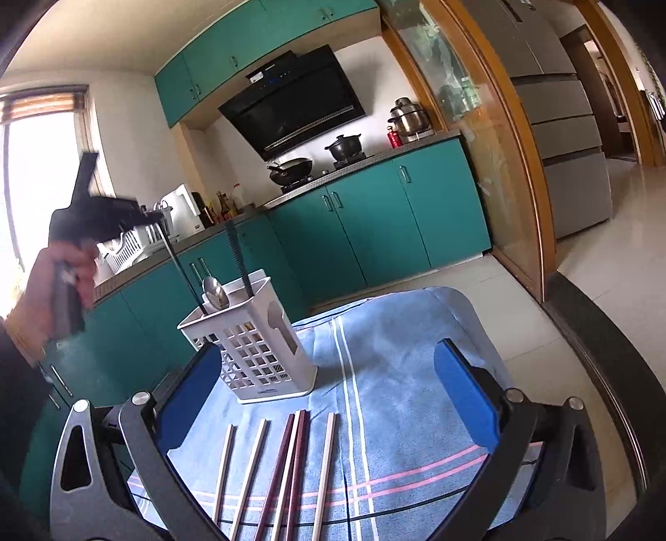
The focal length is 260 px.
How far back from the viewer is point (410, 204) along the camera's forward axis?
1387mm

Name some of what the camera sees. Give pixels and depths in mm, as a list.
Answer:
- metal spoon (214, 291): 330 mm
- blue striped cloth (396, 333): 358 mm
- upright dark chopstick (239, 262): 246 mm
- white slotted utensil holder (258, 353): 305 mm

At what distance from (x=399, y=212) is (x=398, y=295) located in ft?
3.564

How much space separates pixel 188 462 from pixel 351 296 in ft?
4.897

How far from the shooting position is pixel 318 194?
4.856 feet

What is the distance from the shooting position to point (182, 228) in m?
1.035

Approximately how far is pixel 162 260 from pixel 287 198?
896mm

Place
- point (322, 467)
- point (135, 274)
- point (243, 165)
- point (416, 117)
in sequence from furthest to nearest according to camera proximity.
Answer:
point (243, 165) > point (416, 117) > point (135, 274) > point (322, 467)

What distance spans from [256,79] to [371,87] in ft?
2.825

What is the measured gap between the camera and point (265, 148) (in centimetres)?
183.3

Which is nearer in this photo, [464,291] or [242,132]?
[464,291]

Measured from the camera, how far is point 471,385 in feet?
0.230

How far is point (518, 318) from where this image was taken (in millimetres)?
837

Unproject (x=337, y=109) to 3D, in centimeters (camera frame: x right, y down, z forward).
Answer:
(6.1, -117.5, 161.5)

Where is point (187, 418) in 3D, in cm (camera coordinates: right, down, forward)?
(-5.3, 5.5, 7.3)

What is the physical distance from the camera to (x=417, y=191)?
134.8cm

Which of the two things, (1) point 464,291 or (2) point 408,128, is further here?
(2) point 408,128

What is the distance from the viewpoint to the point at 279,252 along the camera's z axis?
1.604 meters
